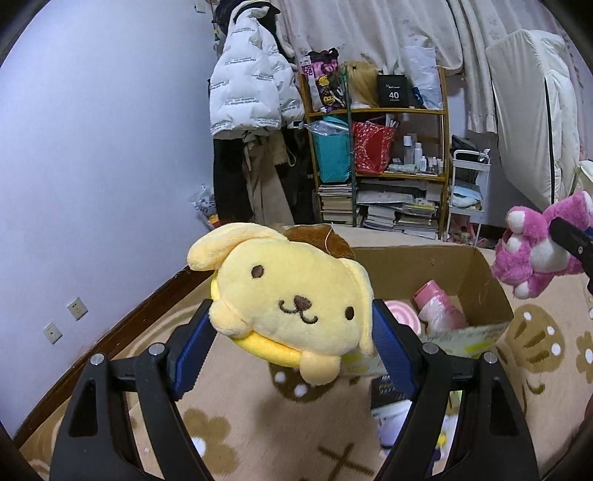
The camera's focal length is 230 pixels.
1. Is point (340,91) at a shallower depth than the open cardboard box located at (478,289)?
no
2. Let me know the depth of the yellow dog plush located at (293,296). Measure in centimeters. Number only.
9.7
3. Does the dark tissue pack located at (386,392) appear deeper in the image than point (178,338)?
yes
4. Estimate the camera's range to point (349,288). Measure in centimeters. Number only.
10.6
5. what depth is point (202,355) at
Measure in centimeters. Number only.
8.4
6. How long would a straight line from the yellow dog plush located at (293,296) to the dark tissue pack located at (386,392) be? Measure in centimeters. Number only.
21.0
